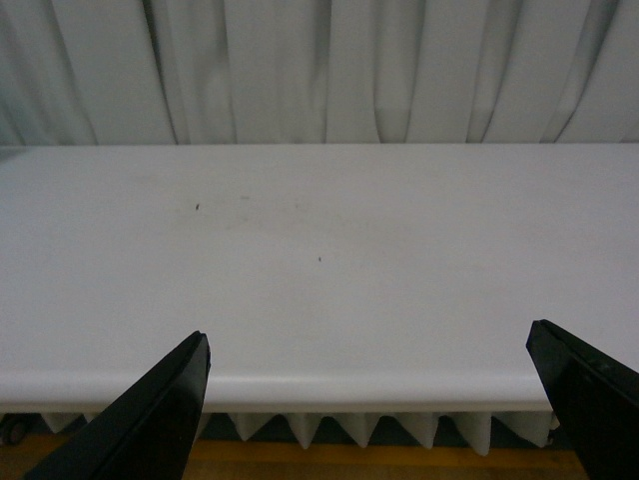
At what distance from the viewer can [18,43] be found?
591 millimetres

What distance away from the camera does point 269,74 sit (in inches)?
23.56

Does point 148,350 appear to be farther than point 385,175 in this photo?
No

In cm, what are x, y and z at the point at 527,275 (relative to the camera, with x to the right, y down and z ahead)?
(21.1, 3.1, 40.2)

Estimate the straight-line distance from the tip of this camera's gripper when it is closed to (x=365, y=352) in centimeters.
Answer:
23.0

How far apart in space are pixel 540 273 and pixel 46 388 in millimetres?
452

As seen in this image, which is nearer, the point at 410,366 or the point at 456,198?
the point at 410,366

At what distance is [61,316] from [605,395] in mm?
406

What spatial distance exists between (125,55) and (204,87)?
0.119 m

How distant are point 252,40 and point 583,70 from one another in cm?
50.5

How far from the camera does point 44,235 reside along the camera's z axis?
47.4cm

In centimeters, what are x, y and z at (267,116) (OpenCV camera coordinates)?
(-8.5, -20.7, 64.2)

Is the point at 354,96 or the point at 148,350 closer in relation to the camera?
the point at 148,350

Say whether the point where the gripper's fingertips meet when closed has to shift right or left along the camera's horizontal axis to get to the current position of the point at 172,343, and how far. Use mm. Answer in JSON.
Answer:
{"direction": "left", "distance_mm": 131}

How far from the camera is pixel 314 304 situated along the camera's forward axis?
367 mm

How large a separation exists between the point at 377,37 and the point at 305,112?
0.506 ft

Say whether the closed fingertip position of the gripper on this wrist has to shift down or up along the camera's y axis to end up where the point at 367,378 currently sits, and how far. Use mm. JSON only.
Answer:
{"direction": "down", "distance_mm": 78}

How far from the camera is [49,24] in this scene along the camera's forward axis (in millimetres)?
582

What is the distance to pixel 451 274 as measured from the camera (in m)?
0.404

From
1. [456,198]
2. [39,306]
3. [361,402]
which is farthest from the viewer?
[456,198]

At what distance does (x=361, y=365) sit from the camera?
30.9cm

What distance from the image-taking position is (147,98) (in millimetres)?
630

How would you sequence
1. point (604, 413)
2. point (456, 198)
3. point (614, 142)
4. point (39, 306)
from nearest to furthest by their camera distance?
point (604, 413) < point (39, 306) < point (456, 198) < point (614, 142)

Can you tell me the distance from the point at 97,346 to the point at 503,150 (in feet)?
2.146

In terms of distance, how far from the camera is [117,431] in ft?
0.219

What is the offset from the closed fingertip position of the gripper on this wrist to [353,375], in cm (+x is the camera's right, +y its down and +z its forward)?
(1.8, 7.7, 20.1)

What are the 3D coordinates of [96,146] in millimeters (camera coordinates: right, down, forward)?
(-396, -174, 699)
